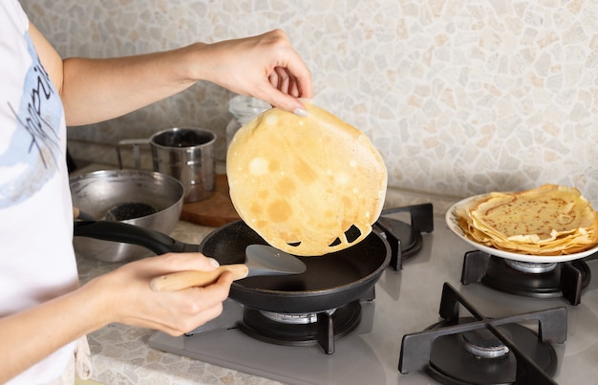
How far from the golden crepe at pixel column 305, row 181 is the glass jar at pixel column 243, row 113 in centimeters? A rough figure will do. Tell me briefly.
Roughly 37 cm in a straight line.
does the golden crepe at pixel column 305, row 181 exceed 51 cm in distance from the camera
(Y/N)
Y
If I drew a straight line from the surface at column 199, row 289 to the surface at column 427, row 138, how long would it be in centimeters? A rough figure will do. Tell me briefly.
It comes to 62 cm.
Estimate depth: the glass jar at pixel column 243, row 113. Use centimeters. A rough figure will do. Tell me briefly.
148 cm.
